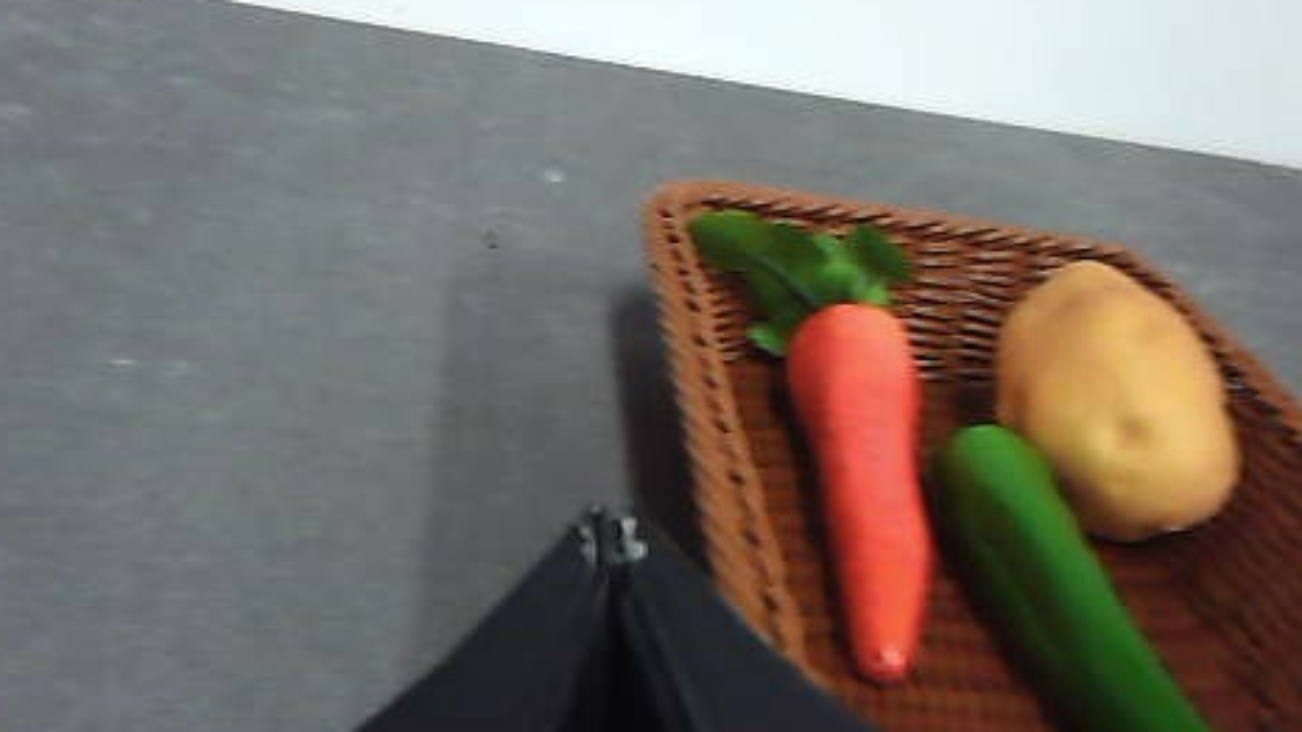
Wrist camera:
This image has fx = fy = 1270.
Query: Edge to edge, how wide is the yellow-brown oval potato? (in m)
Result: 0.061 m
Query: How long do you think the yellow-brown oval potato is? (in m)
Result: 0.087 m
